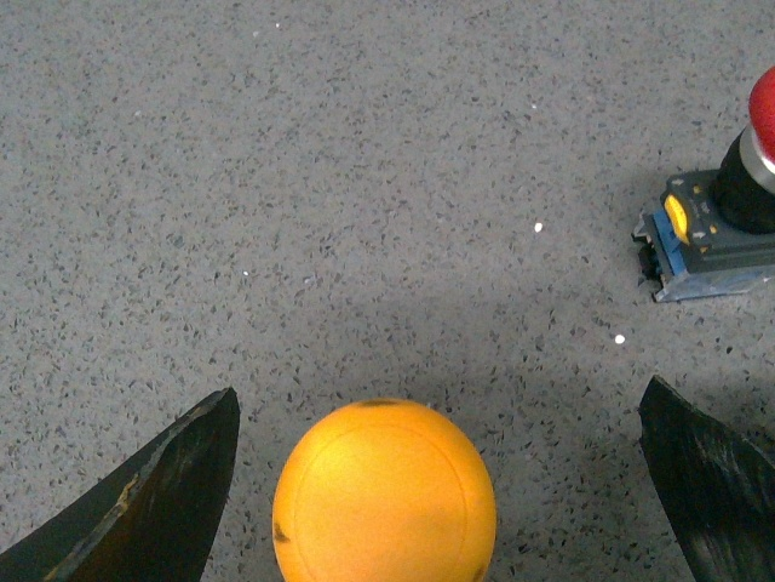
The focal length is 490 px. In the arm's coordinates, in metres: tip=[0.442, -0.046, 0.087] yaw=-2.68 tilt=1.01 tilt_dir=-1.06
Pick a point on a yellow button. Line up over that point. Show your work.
Yellow button: pixel (385, 491)
Where the gripper would land: (429, 399)
Gap right in the picture ≈ -0.008 m
Gap up in the picture ≈ -0.019 m
Picture right, in the arm's axes = (cos(yaw), sin(yaw)) = (cos(-2.68), sin(-2.68)) = (-0.895, -0.445)
Picture up, in the arm's axes = (-sin(yaw), cos(yaw)) = (0.445, -0.895)
Move = gap right × picture right + gap up × picture up = -0.008 × (-0.895, -0.445) + (-0.019) × (0.445, -0.895) = (-0.001, 0.021) m
Target = tip + move = (0.442, -0.046) + (-0.001, 0.021) = (0.441, -0.025) m
Length of the move = √((-0.001)² + 0.021²) = 0.021 m
Lined up before the move (within 0.02 m)? 0.021 ≥ 0.02, so no
